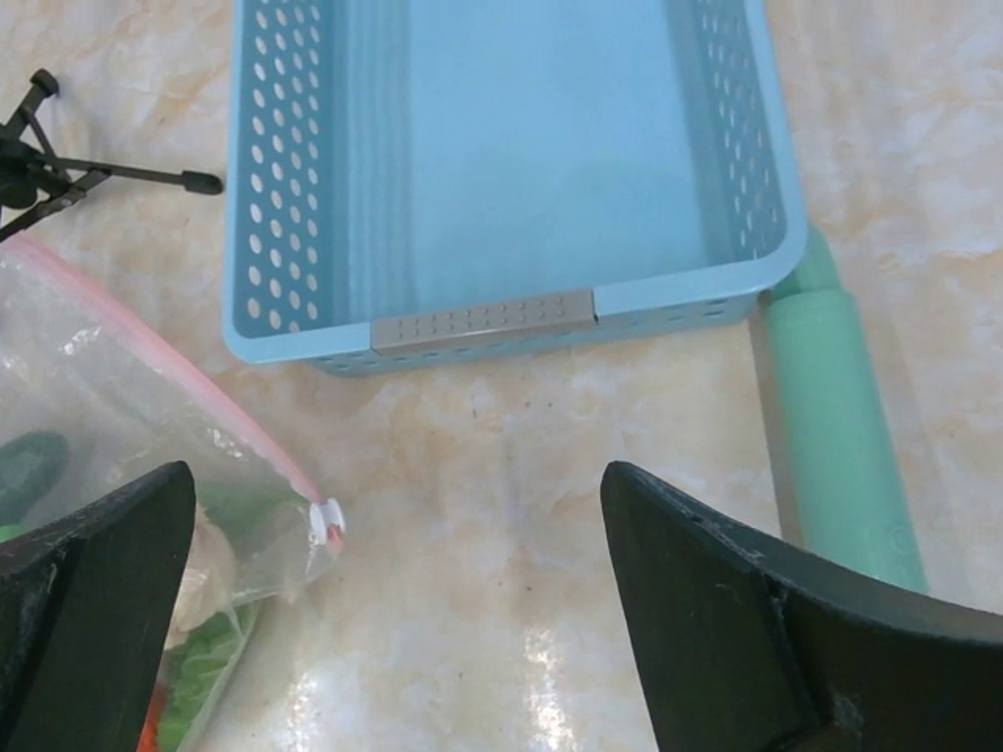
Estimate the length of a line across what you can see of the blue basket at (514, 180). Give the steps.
True size ~ 21.4 cm
Edge pixels: (229, 187), (798, 187)
Apparent size = 798 - 229 = 569 px
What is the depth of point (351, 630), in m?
0.315
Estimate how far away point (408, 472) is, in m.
0.323
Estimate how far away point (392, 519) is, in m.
0.320
